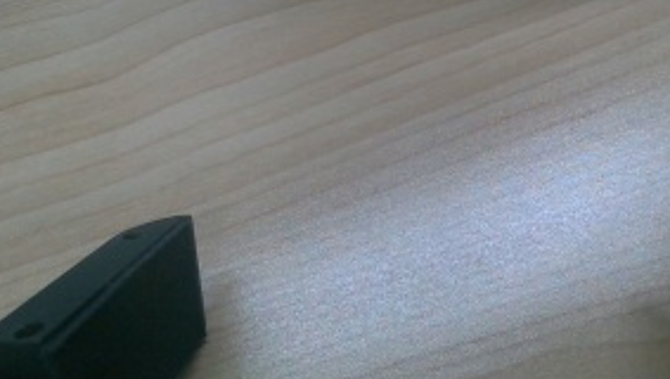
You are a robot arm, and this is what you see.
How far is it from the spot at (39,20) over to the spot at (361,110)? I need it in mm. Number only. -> 116
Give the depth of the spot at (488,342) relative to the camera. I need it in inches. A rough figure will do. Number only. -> 5
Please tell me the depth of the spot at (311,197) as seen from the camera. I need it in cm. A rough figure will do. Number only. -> 14
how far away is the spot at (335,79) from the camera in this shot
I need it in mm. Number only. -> 161
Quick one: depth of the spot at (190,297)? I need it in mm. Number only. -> 95
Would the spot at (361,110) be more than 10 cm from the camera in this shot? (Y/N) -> Y
